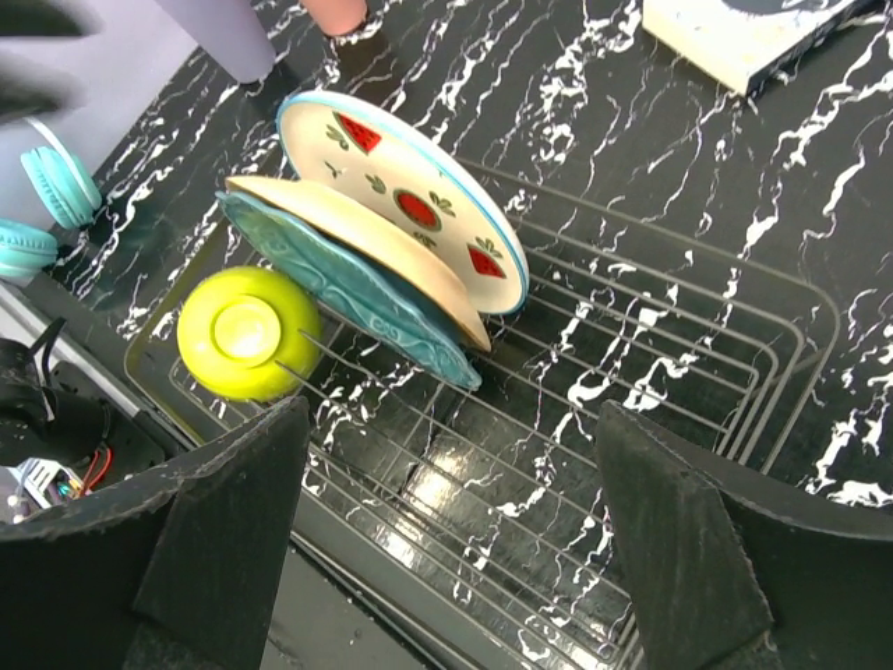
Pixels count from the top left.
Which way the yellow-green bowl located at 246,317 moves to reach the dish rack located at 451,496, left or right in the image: right.
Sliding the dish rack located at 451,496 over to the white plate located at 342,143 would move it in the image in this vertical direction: up.
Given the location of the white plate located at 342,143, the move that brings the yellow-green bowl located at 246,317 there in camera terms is 75 mm to the right, 114 mm up and 30 mm back.
